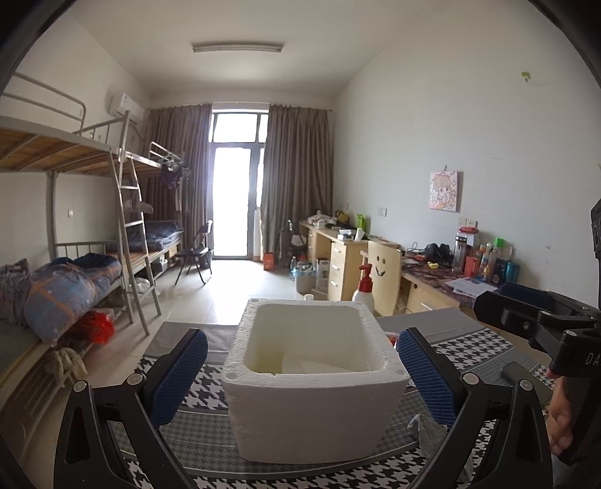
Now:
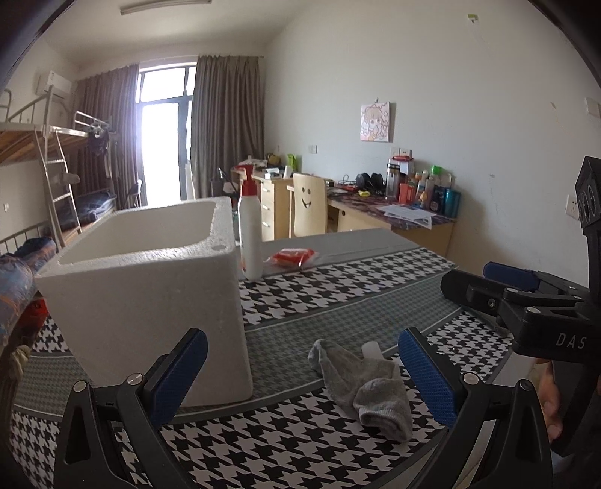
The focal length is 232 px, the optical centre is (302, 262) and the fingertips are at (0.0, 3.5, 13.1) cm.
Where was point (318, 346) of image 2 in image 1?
[418, 419]
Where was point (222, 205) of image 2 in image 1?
[367, 315]
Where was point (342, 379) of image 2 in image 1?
[431, 443]
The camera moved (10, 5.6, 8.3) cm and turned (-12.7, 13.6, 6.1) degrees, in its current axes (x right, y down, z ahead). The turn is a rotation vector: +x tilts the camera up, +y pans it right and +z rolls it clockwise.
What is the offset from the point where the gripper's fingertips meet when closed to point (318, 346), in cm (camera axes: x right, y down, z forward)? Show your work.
In image 1: (418, 419)
Lens distortion: too large to triangulate
Depth ≈ 23.4 cm
Right of the camera ≈ 1.7 cm
Down from the camera ≈ 8.9 cm
Offset = (right, down, depth) − fingertips = (1.7, 8.9, 23.4) − (0.0, 3.5, 13.1) = (1.7, 5.4, 10.3) cm
If I closed now, would that point be between the fingertips? no
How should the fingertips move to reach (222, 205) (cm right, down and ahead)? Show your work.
In image 1: (367, 315)
Lens distortion: too large to triangulate
Depth ≈ 23.2 cm
Right of the camera ≈ -8.6 cm
Down from the camera ≈ -6.0 cm
Offset = (right, down, depth) − fingertips = (-8.6, -6.0, 23.2) − (0.0, 3.5, 13.1) = (-8.6, -9.5, 10.1) cm
If I closed now, would that point be between the fingertips? no
